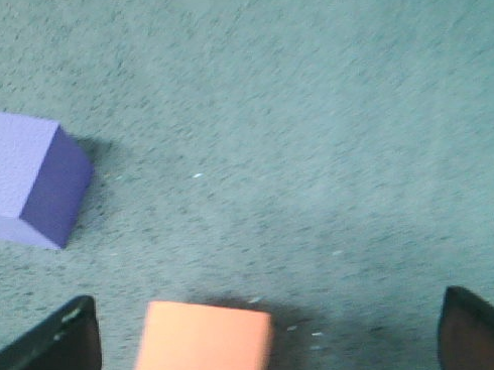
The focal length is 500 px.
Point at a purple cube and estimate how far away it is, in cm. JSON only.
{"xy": [19, 173], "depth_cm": 27.4}
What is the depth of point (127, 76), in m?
0.38
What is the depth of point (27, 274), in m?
0.31
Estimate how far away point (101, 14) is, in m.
0.40
